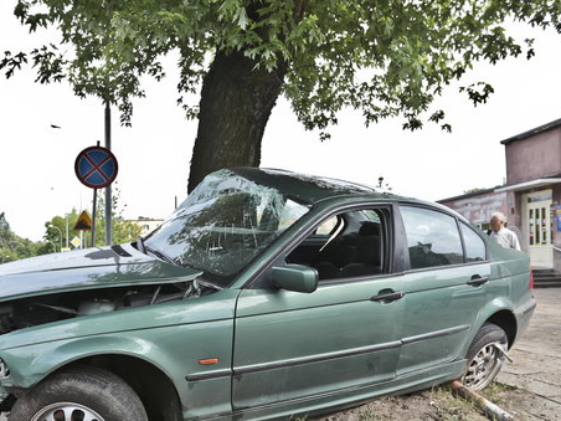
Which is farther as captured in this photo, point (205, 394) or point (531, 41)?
point (531, 41)

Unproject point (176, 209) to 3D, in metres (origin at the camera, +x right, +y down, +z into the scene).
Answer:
(-0.90, -0.01, 4.52)

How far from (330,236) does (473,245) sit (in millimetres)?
1195

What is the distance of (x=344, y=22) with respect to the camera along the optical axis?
20.8 ft

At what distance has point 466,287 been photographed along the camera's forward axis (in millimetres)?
4024

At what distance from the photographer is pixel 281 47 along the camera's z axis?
4.39 metres

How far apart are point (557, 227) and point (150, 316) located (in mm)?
17806

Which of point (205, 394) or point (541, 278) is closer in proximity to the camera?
point (205, 394)

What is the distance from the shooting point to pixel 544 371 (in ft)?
17.3

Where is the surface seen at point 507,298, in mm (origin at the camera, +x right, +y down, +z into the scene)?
(1793, 718, 4423)

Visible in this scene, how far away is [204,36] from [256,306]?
274cm

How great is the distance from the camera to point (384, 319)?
3426mm

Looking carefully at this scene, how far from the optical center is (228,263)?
3189 mm

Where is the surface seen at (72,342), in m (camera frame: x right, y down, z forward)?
(-1.02, 0.64, 2.48)

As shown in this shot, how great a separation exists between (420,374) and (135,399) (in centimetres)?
205

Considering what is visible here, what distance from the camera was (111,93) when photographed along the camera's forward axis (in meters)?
8.30

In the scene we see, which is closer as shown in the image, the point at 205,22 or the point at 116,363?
the point at 116,363

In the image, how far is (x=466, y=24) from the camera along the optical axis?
23.8ft

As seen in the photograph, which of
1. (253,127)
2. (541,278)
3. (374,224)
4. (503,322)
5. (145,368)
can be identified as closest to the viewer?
(145,368)

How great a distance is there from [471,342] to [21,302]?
10.5 feet

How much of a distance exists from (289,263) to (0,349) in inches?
65.0

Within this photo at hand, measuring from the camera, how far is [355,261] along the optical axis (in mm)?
3758

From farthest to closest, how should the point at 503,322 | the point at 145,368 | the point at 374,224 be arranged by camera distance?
the point at 503,322 > the point at 374,224 > the point at 145,368
